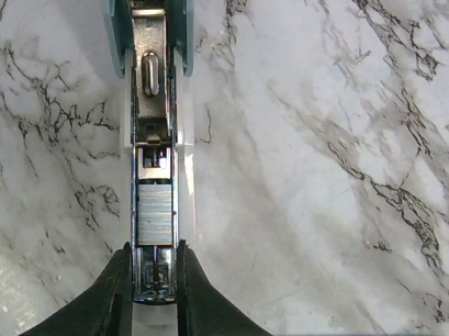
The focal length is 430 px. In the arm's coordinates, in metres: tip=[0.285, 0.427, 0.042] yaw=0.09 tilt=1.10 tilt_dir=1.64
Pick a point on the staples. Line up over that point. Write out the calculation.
Staples: pixel (155, 214)
Going straight down, the gripper lands at: (156, 262)
Gap right in the image: about 0.000 m
Gap up in the image: about 0.017 m
Image right, in the arm's axes = (cos(yaw), sin(yaw)) = (cos(0.09), sin(0.09)) = (0.996, 0.090)
Image up, in the arm's axes = (-sin(yaw), cos(yaw)) = (-0.090, 0.996)
Move = gap right * image right + gap up * image up = 0.000 * (0.996, 0.090) + 0.017 * (-0.090, 0.996) = (-0.002, 0.017) m
New position = tip + move = (0.285, 0.427) + (-0.002, 0.017) = (0.283, 0.444) m
Distance to move = sqrt((-0.002)^2 + 0.017^2) = 0.017 m
Lined up to begin with (within 0.02 m)? 0.017 < 0.02, so yes
